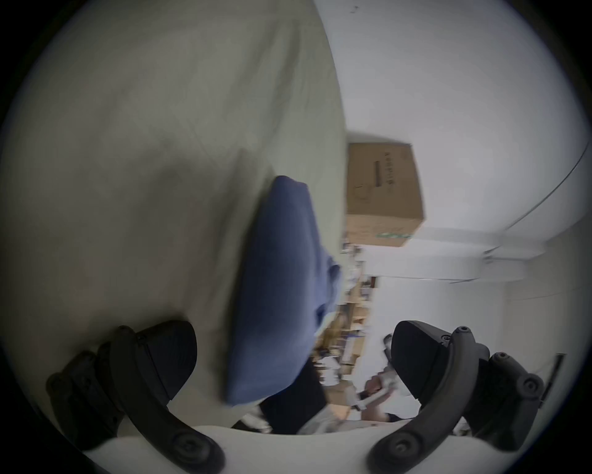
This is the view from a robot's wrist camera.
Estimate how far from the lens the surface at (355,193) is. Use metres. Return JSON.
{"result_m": 0.987}
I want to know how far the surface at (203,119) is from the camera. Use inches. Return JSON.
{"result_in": 2.6}
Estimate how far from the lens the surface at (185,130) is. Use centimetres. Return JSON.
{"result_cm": 5.9}
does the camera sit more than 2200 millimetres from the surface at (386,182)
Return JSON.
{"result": false}
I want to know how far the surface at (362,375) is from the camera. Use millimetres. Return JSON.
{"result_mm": 2673}
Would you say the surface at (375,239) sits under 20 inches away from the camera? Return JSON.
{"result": false}
